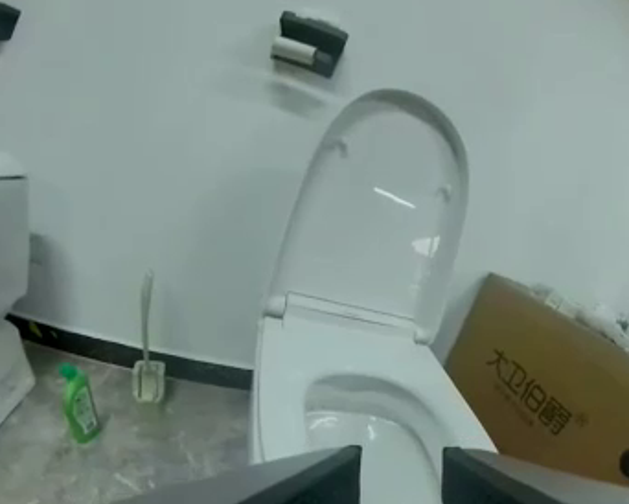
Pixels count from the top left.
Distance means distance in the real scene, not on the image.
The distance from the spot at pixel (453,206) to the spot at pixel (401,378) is 41 cm.
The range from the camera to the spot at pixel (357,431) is 49 cm.
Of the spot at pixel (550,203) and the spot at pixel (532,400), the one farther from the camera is the spot at pixel (550,203).
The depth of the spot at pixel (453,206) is 60 cm.
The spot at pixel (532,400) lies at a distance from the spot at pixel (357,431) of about 48 cm.
